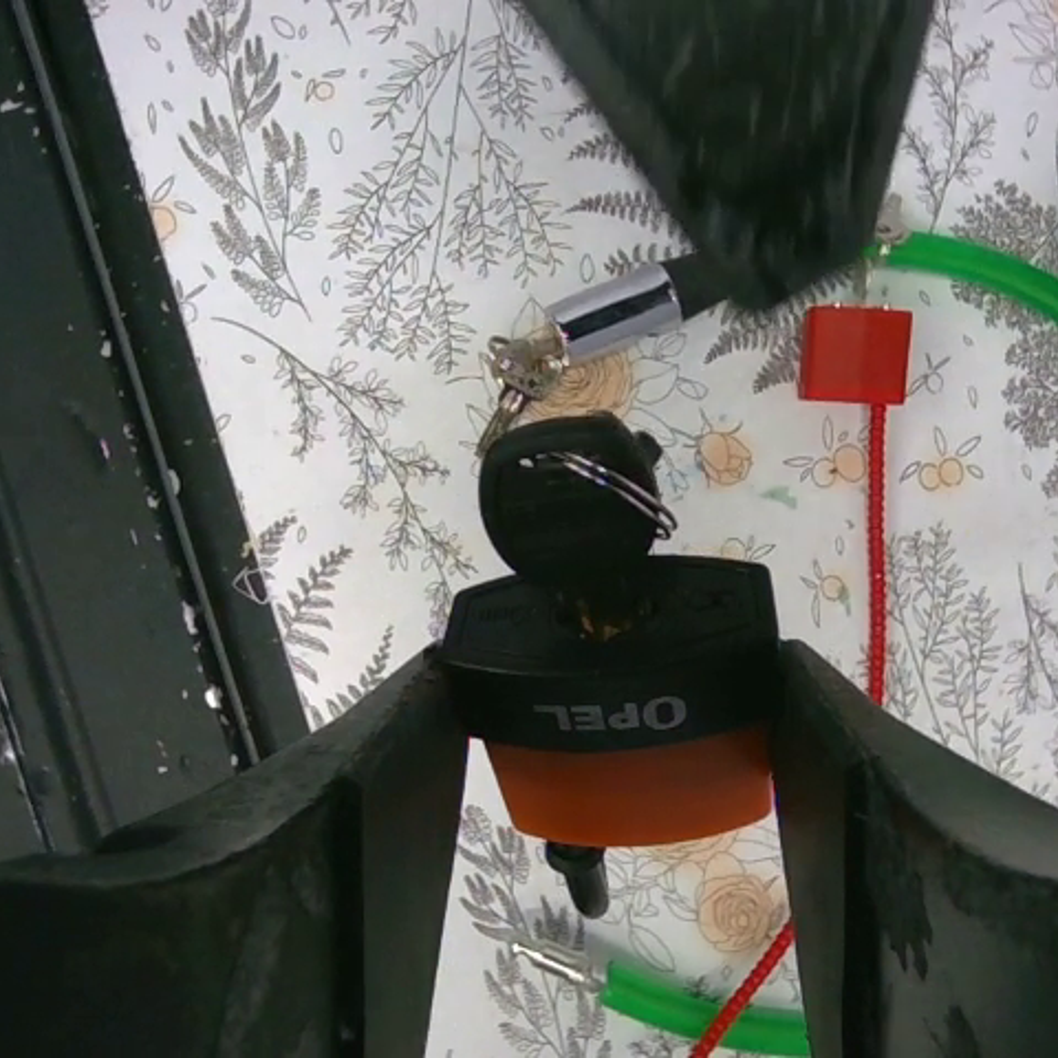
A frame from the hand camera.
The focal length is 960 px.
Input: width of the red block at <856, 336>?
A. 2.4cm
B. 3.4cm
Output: B
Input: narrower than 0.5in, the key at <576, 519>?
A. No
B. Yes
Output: A
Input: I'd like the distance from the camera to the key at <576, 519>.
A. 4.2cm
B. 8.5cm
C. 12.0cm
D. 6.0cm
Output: C
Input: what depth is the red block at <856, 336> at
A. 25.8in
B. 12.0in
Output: B
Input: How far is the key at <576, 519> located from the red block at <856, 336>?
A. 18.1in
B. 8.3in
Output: B
